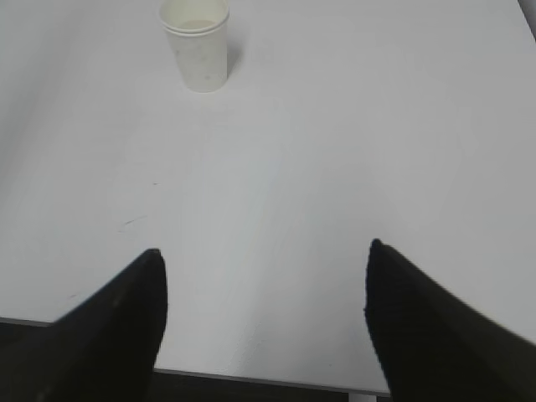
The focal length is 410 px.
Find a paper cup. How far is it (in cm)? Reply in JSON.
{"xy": [194, 24], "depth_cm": 45.2}
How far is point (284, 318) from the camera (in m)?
0.322
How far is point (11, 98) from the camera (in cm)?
46.9
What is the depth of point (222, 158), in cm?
41.7
